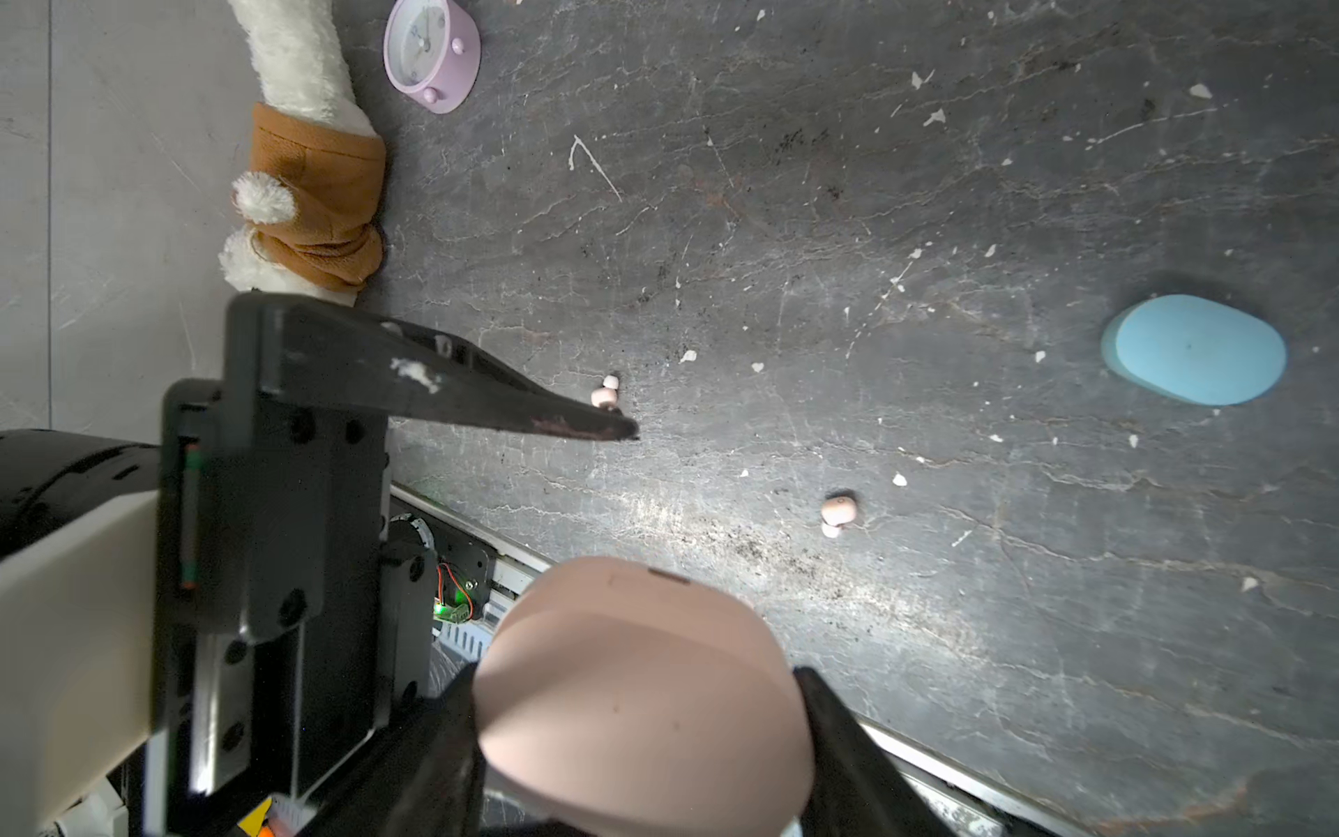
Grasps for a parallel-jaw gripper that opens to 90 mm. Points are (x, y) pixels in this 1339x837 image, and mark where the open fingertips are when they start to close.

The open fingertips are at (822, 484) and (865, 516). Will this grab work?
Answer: Yes

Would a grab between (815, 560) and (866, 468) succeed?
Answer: Yes

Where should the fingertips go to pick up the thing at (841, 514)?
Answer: [[812, 510], [865, 518]]

